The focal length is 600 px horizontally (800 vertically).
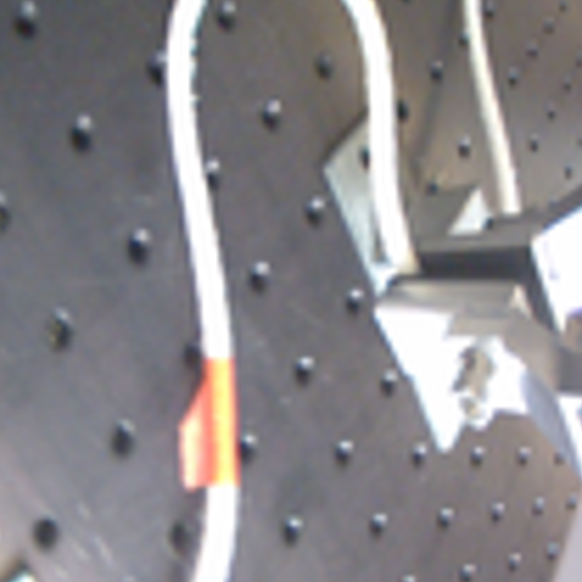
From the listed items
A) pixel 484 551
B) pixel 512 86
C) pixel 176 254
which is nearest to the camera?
pixel 176 254

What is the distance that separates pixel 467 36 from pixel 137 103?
0.457ft

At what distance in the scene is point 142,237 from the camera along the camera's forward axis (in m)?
0.14

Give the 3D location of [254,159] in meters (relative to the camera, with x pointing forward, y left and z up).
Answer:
(0.157, 0.010, 0.026)

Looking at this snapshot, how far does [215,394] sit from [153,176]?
0.138 ft

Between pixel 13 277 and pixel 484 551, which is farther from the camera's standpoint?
pixel 484 551

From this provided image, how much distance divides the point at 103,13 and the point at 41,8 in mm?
15

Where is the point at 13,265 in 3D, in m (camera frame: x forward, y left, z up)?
(0.119, 0.059, 0.004)

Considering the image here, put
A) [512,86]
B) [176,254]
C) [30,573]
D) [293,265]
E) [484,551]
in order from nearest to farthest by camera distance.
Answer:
[30,573]
[176,254]
[293,265]
[484,551]
[512,86]

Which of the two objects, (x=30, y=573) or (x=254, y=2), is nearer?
(x=30, y=573)

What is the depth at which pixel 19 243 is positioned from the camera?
0.12 metres

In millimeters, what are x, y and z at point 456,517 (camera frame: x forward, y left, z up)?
(205, -60, -62)

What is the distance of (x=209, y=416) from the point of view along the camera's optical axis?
0.14m

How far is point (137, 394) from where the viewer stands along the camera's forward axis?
13.5cm

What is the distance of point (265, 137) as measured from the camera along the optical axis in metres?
0.16

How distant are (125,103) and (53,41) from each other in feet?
0.07

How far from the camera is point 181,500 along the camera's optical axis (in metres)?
0.14

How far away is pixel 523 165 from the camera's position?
0.24 metres

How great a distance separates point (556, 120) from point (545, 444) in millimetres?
114

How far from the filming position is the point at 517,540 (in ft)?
0.76

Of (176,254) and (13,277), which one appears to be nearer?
(13,277)

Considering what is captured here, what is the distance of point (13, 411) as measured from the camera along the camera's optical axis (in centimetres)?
11.8

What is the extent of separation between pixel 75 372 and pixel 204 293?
33 mm
